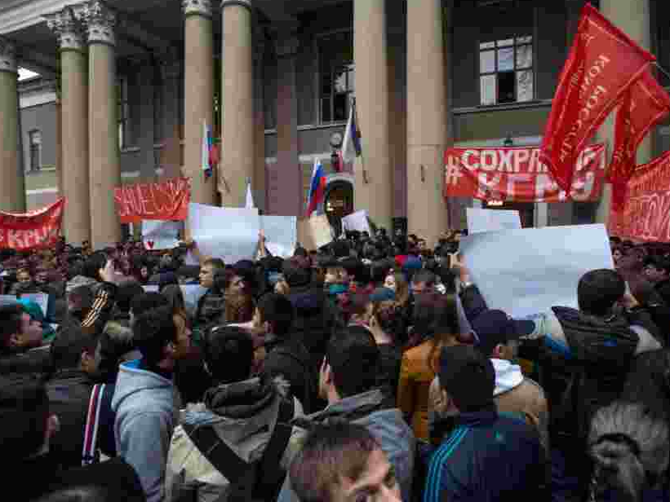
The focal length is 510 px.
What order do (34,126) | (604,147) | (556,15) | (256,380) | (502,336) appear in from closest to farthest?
(256,380) → (502,336) → (604,147) → (556,15) → (34,126)

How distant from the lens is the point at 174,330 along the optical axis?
8.06 feet

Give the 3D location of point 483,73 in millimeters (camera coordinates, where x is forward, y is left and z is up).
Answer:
(16020, -4709, 5626)

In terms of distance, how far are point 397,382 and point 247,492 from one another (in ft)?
4.95

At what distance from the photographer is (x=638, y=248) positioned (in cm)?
691

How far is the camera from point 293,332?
3.44 m

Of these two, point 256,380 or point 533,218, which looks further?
point 533,218

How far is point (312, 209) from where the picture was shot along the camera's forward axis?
31.5ft

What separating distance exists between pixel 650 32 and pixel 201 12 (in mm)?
12786

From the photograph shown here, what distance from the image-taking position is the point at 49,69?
79.1 ft

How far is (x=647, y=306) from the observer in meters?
3.77

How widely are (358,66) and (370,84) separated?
22.4 inches

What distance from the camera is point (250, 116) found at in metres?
14.7

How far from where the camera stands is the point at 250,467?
1927 millimetres

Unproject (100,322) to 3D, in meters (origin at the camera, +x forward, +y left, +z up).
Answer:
(3.95, 1.80, -0.55)

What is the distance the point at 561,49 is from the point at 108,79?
14620mm

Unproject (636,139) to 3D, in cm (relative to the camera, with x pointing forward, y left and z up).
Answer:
(546, -328, 121)

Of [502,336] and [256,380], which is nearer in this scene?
[256,380]

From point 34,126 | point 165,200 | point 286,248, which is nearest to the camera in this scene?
point 286,248

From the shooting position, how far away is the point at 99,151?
677 inches

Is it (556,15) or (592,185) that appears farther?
(556,15)

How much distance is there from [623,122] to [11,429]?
19.6 feet

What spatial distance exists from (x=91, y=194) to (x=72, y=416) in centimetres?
1680
